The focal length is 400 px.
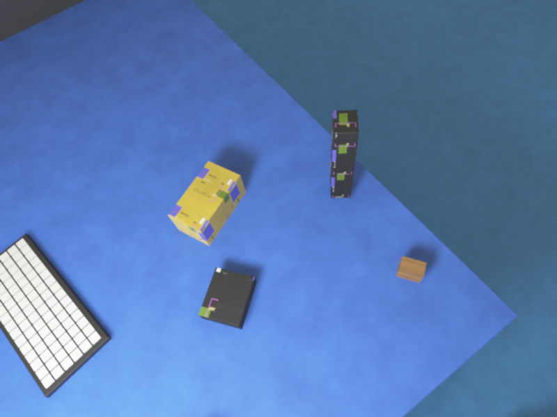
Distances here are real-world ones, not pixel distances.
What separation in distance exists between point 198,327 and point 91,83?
0.694m

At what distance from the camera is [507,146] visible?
5.746ft

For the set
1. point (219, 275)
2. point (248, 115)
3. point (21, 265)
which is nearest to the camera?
point (219, 275)

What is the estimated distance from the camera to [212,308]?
68.9 centimetres

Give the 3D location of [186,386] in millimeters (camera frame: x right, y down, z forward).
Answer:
(-150, 293, 663)

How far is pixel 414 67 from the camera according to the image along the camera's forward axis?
2.014 meters

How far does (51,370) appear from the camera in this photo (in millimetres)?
681

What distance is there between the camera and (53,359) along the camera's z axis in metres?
0.687

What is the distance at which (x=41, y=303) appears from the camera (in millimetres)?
737

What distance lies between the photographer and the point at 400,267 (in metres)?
0.685

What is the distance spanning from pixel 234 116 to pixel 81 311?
511 millimetres

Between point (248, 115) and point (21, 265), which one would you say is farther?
point (248, 115)

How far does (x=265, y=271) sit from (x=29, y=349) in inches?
16.89

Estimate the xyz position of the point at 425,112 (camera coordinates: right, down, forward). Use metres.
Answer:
(0.684, -0.445, 1.877)

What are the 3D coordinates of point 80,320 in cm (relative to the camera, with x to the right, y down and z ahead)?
(-35.1, 19.8, 71.5)

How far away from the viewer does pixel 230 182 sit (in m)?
0.761

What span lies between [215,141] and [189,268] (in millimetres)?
297

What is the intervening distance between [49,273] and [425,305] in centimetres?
68.9

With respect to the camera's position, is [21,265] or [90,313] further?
[21,265]

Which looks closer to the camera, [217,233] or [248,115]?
[217,233]

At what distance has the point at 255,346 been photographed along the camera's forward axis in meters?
0.682

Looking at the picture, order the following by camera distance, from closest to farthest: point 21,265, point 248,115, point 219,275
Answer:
point 219,275 → point 21,265 → point 248,115

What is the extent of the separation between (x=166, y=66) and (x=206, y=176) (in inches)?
16.34
